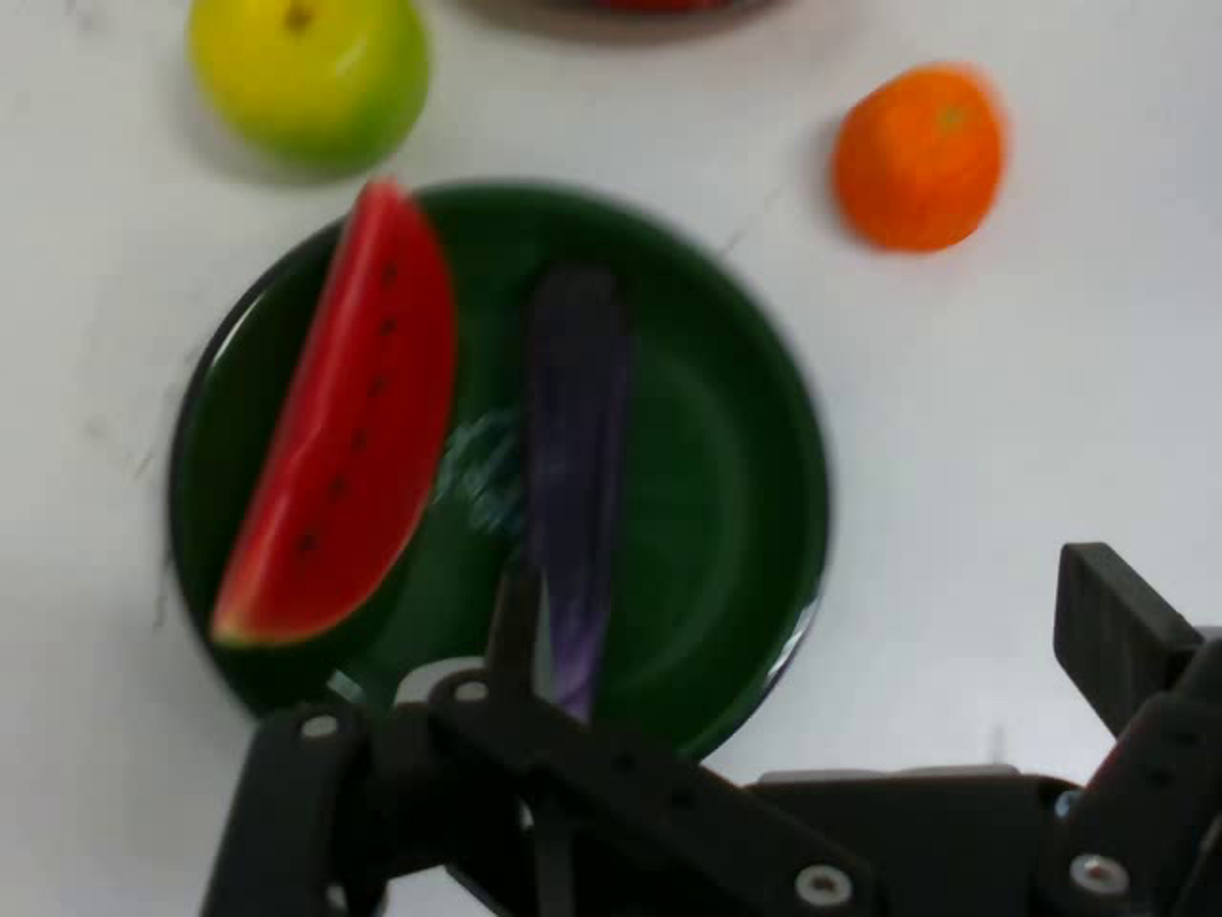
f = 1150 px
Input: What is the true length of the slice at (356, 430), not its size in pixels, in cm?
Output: It's 13.7 cm long.
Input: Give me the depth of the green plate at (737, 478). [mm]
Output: The depth is 403 mm.
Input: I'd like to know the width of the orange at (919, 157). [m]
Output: I'd estimate 0.061 m.
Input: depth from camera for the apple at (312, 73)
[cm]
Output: 37.3 cm, roughly.
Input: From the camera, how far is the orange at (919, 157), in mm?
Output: Roughly 392 mm from the viewpoint.
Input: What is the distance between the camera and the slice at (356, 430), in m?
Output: Close to 0.345 m.
